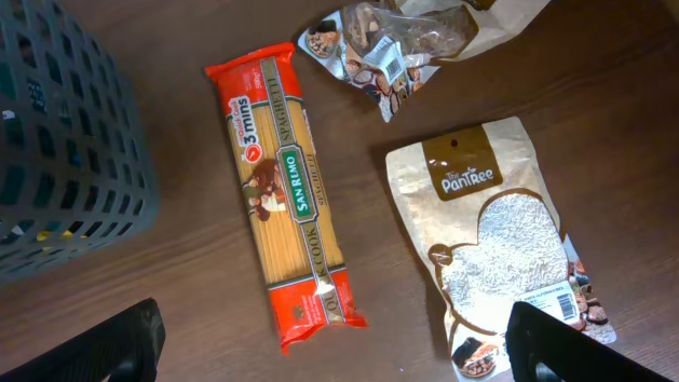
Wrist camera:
Depth to the point at 339,208, please.
A. 0.568 m B. 0.373 m
B

Guess how far the point at 517,195 is from the lens.
A. 0.078 m B. 0.351 m C. 0.745 m D. 0.166 m
B

distance from camera to the point at 481,222?
A. 0.217 m B. 0.347 m C. 0.136 m D. 0.085 m
B

What is the distance between the camera and the point at 513,127?
A. 0.368 m B. 0.180 m
A

